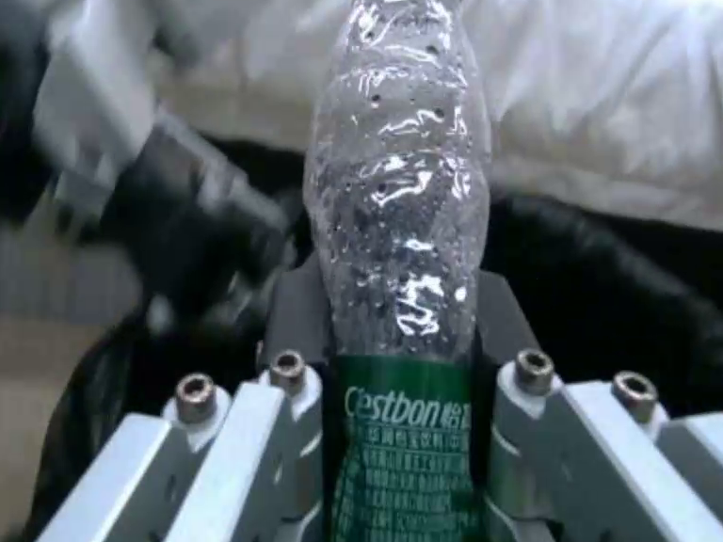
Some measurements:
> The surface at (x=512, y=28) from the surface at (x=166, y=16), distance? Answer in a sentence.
The actual distance between the surface at (x=512, y=28) and the surface at (x=166, y=16) is close to 19.0 inches.
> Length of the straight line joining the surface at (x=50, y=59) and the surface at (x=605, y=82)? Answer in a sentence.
The real-world distance between the surface at (x=50, y=59) and the surface at (x=605, y=82) is approximately 24.6 inches.
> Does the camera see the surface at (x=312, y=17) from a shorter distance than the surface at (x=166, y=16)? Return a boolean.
false
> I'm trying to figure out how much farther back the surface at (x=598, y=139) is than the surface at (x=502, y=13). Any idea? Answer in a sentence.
The surface at (x=598, y=139) is farther from the camera than the surface at (x=502, y=13) by 3.3 inches.
